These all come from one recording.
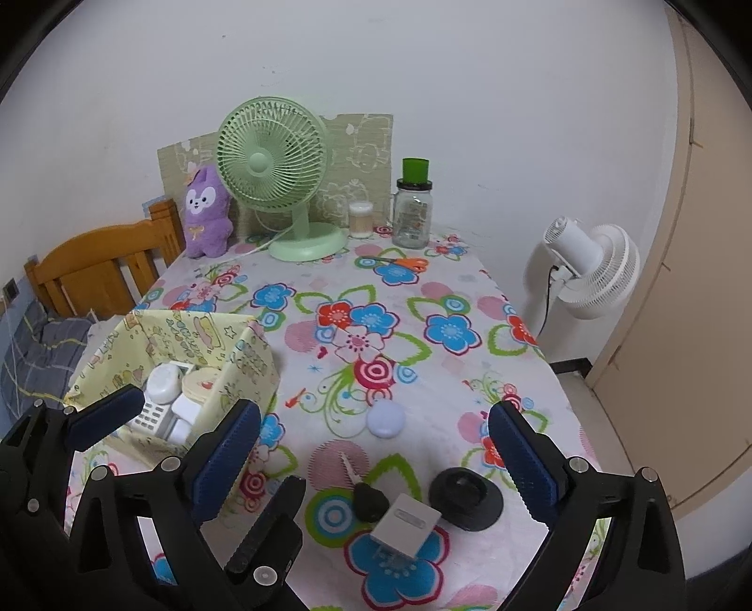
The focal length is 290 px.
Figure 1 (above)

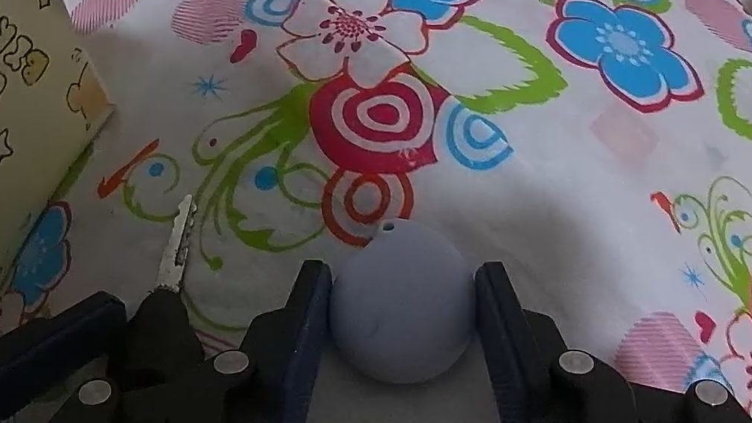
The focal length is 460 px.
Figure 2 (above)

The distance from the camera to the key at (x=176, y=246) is 13 cm.
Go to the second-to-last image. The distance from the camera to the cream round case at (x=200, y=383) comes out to 25 cm.
